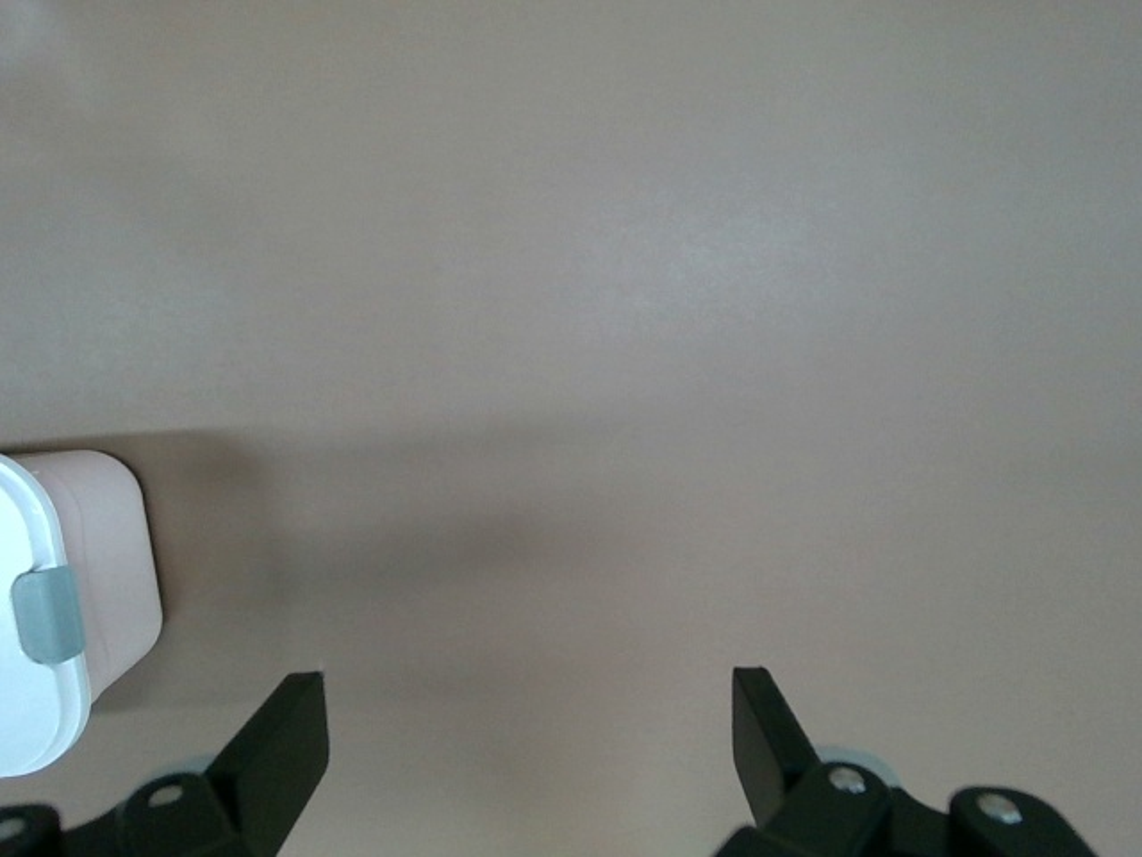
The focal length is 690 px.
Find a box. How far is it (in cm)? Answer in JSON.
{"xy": [54, 607], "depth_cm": 47.0}
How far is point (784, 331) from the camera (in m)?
0.57
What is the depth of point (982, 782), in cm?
61.9
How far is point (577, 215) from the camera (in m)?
0.56
